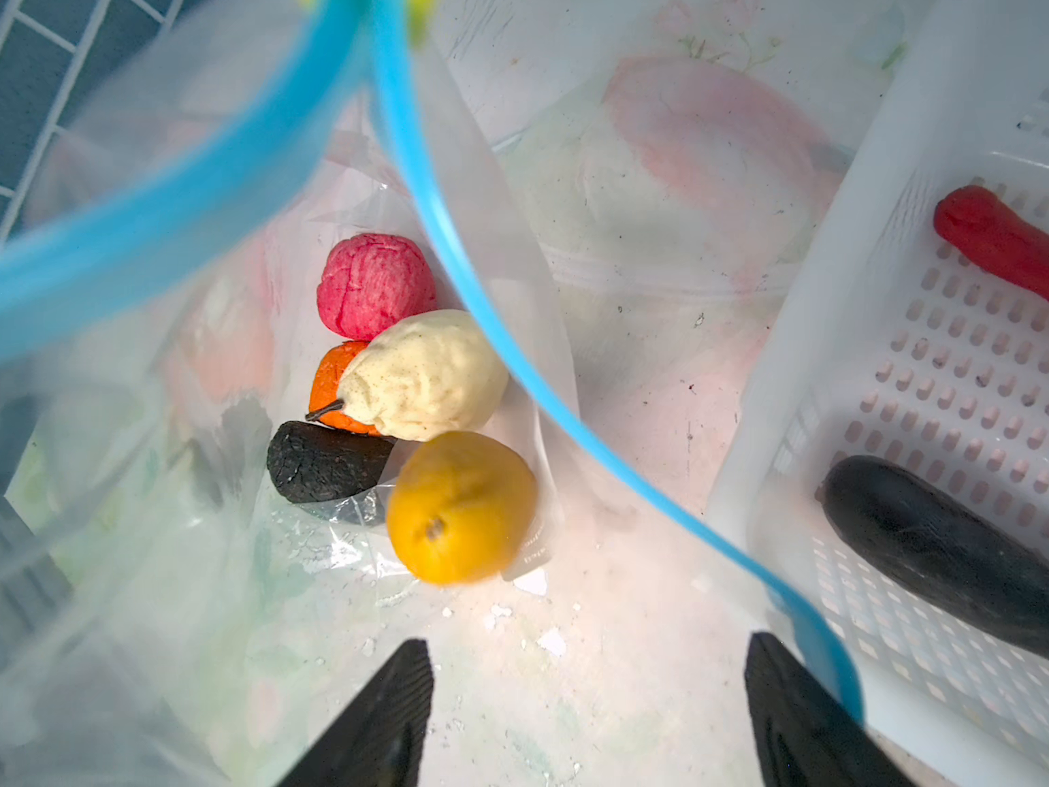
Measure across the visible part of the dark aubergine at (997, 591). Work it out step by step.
True span ~ 3.6 cm
Edge pixels: (976, 627), (1024, 547)
Span in the image = sqrt((1024 - 976)**2 + (627 - 547)**2) = 93 px
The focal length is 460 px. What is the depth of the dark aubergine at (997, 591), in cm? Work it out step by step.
Depth = focal length * true span / span in the image = 460 * 3.6 / 93 = 17.8 cm
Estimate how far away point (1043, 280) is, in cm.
20.7
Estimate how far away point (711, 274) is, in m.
0.265
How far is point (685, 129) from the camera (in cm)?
27.6
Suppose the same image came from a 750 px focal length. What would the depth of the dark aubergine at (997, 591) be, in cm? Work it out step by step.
Depth = focal length * true span / span in the image = 750 * 3.6 / 93 = 29.0 cm
